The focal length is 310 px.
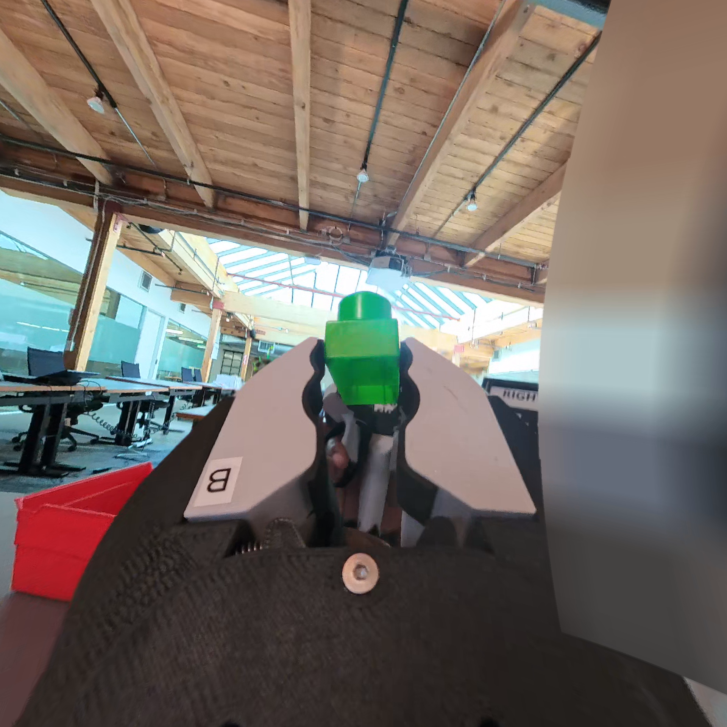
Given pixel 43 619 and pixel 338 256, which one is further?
pixel 338 256

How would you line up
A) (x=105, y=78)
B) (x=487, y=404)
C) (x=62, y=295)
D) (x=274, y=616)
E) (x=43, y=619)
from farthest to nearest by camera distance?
(x=62, y=295) > (x=105, y=78) > (x=43, y=619) > (x=487, y=404) > (x=274, y=616)

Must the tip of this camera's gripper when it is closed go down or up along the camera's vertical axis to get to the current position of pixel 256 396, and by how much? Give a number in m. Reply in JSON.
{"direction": "down", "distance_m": 0.020}

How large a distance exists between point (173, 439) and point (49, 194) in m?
3.476

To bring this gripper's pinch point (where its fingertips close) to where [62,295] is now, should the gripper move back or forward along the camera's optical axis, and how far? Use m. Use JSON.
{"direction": "forward", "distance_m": 4.730}

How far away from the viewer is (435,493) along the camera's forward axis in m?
0.067

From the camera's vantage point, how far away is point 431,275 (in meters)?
4.513

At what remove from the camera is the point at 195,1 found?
2082mm

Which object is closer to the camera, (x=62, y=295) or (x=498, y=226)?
(x=498, y=226)

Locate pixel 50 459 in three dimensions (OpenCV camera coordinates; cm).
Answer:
(-266.3, 81.6, 259.2)

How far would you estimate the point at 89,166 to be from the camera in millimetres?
3539

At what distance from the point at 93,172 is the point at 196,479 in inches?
210.00

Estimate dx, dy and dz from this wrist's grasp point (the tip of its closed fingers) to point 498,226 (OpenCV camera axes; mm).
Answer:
(1705, -1718, 3707)

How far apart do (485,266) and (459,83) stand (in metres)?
2.613

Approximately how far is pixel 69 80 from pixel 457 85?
11.446 ft

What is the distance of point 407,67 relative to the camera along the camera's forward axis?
90.69 inches

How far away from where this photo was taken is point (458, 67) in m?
2.253

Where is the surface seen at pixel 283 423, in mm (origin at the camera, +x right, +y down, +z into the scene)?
(-22, 16, 84)

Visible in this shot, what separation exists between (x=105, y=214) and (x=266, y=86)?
287.1cm

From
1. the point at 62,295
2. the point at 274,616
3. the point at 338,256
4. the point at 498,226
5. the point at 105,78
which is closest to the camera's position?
the point at 274,616

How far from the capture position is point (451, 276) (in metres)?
4.581

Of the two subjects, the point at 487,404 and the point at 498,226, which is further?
the point at 498,226

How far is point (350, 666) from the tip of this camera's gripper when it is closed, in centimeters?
11.5

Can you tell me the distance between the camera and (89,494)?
43.1 centimetres

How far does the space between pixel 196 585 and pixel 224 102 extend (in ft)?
12.736

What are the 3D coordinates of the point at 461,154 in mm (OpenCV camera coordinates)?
(954, -2043, 2984)

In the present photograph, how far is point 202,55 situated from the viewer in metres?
2.432
